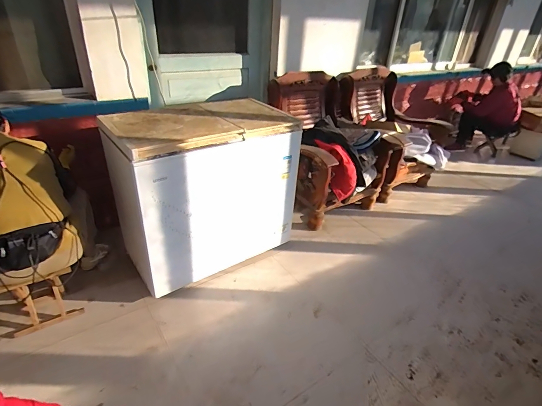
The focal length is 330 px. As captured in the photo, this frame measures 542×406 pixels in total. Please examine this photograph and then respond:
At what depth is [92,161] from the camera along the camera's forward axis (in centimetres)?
188.6

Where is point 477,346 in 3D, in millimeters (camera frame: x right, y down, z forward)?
(986, 685, 1571)

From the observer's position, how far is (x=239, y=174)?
1695 millimetres

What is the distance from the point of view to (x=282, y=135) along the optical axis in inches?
67.11

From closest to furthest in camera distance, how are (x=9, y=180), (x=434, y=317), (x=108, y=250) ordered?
(x=9, y=180) < (x=434, y=317) < (x=108, y=250)

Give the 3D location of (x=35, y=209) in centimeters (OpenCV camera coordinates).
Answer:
(-93.3, 2.5, 130.4)

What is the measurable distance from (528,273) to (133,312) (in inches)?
91.51

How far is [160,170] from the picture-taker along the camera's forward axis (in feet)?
4.51

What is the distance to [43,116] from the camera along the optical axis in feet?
5.55

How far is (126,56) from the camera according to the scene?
1781mm

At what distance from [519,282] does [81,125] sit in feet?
8.72

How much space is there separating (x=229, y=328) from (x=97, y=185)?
3.803 ft

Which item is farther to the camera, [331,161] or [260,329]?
[331,161]

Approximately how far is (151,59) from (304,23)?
3.863ft

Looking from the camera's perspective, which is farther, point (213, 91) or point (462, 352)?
point (213, 91)

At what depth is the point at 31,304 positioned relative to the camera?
1.57m

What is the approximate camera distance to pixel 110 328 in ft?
5.00

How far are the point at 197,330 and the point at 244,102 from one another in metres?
1.29

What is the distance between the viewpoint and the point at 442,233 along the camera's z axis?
228.1 cm

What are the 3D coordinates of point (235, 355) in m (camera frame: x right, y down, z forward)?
(-0.158, 0.683, 1.473)

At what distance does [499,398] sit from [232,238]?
4.584ft

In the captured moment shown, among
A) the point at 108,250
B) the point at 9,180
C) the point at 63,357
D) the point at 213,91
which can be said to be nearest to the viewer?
the point at 9,180

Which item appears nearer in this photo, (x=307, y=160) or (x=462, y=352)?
(x=462, y=352)
